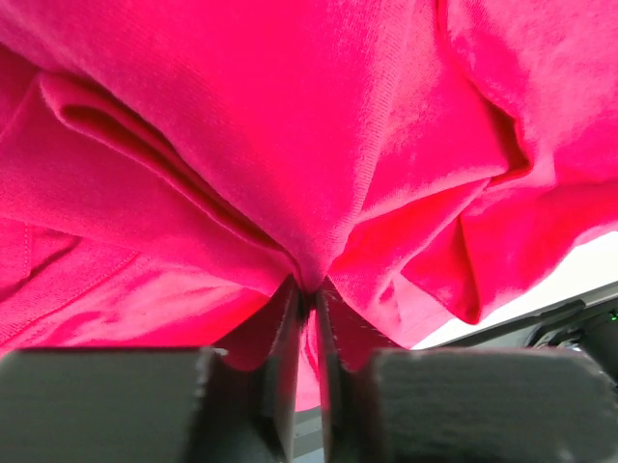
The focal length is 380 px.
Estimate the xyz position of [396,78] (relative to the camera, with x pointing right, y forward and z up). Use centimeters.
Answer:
(2.7, 11.1, 5.0)

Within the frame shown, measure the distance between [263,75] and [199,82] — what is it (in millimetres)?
17

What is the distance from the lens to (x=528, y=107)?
138 mm

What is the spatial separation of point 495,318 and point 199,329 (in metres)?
0.281

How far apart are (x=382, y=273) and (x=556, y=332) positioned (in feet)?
1.167

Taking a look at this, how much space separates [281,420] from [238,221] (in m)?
0.084

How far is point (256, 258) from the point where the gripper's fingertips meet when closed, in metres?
0.023

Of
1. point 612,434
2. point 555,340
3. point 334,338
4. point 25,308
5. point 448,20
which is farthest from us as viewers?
point 555,340

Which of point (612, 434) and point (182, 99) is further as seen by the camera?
point (182, 99)

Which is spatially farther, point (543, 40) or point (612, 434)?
point (543, 40)

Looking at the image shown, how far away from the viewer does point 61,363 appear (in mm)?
32

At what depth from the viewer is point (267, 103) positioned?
0.340 feet

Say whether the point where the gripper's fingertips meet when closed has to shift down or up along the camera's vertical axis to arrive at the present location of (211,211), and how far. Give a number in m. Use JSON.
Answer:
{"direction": "up", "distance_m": 0.028}

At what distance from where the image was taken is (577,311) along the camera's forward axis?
0.416m

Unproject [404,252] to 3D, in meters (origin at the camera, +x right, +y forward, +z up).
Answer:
(0.043, 0.164, -0.004)

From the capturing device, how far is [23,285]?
14.2cm

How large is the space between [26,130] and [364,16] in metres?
0.095

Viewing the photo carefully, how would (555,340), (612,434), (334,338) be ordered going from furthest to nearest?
1. (555,340)
2. (334,338)
3. (612,434)

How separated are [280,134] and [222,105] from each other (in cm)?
1.8

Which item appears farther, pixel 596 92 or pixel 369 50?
pixel 596 92

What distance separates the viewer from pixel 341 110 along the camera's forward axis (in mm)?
109

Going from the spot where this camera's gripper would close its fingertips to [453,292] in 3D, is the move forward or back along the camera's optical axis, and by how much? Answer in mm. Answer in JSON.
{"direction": "forward", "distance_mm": 35}

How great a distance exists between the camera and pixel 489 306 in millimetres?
172

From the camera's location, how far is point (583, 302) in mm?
412

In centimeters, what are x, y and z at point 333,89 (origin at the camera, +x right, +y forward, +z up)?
(0.8, 10.5, 4.4)

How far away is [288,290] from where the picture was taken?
12.0 centimetres

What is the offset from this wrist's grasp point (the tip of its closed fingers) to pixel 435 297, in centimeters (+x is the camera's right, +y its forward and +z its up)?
(6.7, 3.9, -1.0)
